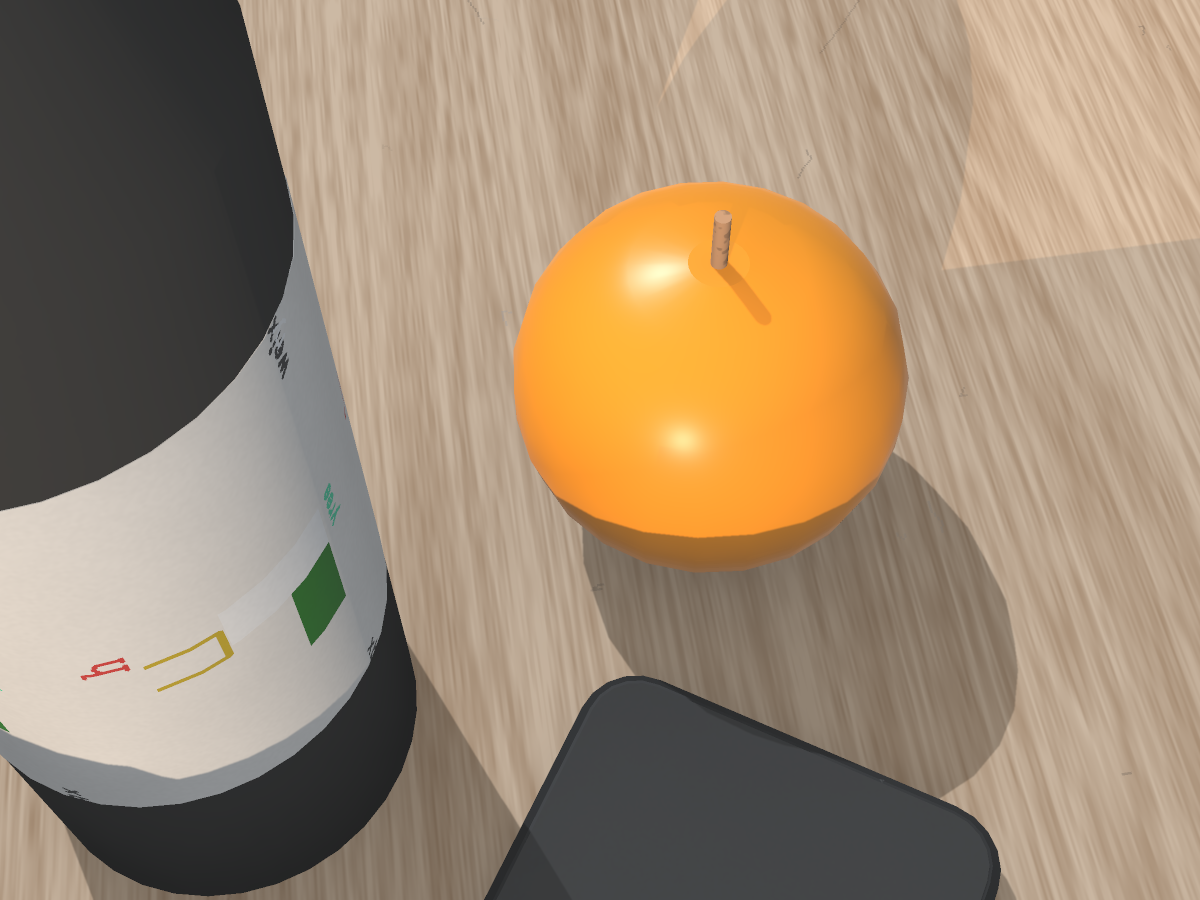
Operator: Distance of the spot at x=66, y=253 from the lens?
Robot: 0.120 meters
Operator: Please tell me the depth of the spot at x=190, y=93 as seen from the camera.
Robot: 0.126 meters
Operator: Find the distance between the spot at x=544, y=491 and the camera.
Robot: 0.273 meters
